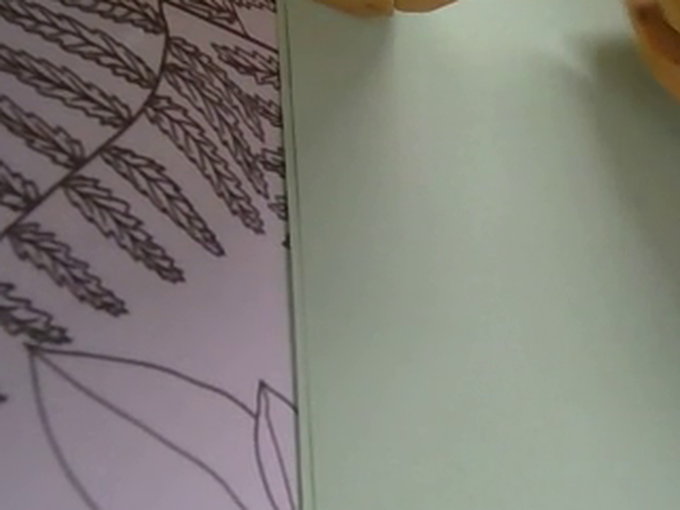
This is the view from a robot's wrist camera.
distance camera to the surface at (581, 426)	9.1 cm.
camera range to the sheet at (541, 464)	8.3 cm.
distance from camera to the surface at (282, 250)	7.0 cm.
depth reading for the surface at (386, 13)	9.0 cm.
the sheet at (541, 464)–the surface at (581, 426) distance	1.0 cm.
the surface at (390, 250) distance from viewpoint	7.9 cm.
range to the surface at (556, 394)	9.0 cm.
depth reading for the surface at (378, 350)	7.3 cm.
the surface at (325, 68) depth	8.2 cm.
